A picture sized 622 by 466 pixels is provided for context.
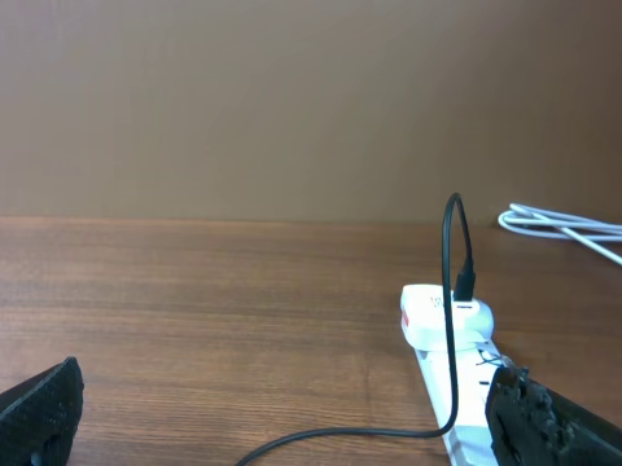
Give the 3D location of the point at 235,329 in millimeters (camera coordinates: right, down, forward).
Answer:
(-75, 94, 408)

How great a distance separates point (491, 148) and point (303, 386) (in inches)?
17.84

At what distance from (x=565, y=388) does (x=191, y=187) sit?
51.1cm

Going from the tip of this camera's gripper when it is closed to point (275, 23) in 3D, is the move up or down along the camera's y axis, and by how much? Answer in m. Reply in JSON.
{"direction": "up", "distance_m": 0.301}

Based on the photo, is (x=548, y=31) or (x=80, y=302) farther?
(x=548, y=31)

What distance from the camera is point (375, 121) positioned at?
1.944ft

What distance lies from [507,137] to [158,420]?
568 millimetres

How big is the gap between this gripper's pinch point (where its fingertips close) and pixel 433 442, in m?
0.257

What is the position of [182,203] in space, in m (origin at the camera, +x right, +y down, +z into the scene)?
(-0.198, -0.045, 0.633)

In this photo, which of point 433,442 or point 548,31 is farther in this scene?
point 548,31

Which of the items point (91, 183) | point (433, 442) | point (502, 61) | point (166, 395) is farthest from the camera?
point (91, 183)

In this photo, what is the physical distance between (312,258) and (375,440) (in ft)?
0.894

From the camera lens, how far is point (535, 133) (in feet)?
2.007

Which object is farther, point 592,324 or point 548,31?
point 548,31

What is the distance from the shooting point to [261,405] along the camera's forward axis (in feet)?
1.066

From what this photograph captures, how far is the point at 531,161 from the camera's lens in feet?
2.064

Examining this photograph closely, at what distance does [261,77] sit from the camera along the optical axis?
558mm

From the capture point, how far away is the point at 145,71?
547 millimetres

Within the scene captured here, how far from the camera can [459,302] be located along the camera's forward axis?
1.184 ft

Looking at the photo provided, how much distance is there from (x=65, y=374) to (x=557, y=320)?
47.9 centimetres

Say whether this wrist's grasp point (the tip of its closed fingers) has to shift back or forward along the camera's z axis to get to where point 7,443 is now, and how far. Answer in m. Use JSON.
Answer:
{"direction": "back", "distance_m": 0.028}

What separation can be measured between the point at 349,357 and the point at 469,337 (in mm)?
103

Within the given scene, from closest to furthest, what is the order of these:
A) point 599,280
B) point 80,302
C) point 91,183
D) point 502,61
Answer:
point 80,302
point 599,280
point 502,61
point 91,183

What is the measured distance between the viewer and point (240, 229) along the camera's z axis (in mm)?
614

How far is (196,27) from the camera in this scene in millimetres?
528

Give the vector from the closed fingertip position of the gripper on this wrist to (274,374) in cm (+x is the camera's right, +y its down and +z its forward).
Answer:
(-2.6, 8.5, 26.0)

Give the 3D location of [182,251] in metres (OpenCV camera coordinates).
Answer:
(-0.170, 0.025, 0.544)
